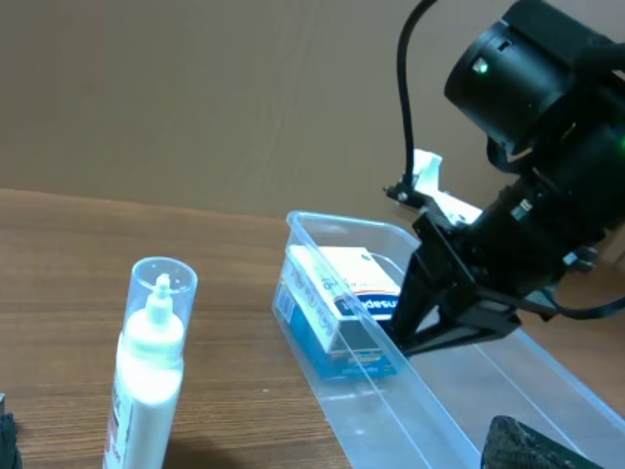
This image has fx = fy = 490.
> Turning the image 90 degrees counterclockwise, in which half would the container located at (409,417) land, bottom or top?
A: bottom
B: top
B
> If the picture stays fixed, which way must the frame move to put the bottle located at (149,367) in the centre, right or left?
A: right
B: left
B
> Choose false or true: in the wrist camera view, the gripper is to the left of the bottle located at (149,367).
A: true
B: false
B
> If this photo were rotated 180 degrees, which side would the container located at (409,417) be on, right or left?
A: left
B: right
A
